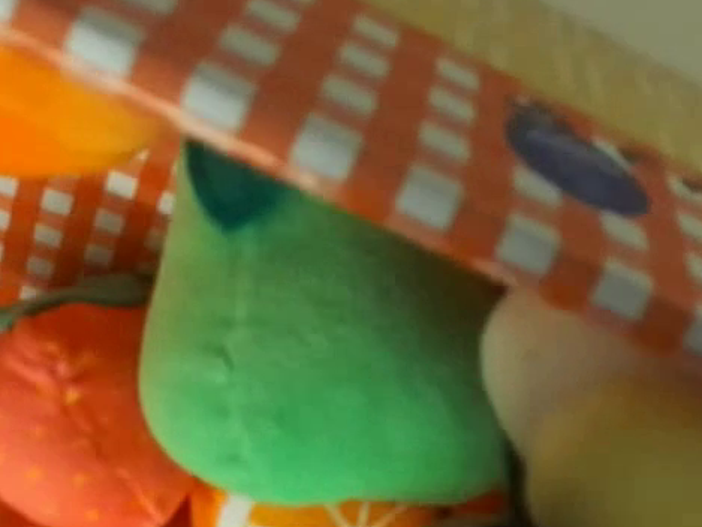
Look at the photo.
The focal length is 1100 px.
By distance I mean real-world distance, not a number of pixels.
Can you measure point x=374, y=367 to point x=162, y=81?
8.4 centimetres
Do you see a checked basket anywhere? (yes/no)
yes
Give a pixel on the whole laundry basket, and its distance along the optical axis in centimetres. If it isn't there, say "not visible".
not visible
